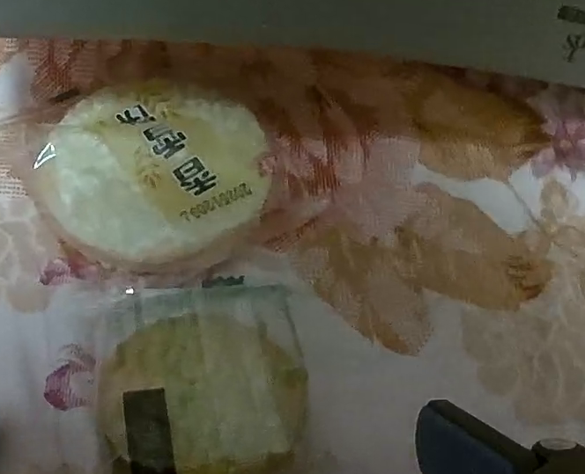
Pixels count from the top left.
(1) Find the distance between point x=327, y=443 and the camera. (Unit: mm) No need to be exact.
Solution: Roughly 166 mm.
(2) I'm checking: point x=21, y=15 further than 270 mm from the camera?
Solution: No.
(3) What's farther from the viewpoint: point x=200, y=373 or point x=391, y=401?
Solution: Point x=391, y=401.
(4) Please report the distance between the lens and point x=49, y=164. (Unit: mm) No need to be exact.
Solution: Roughly 199 mm.
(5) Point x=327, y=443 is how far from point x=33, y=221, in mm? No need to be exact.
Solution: Roughly 118 mm.
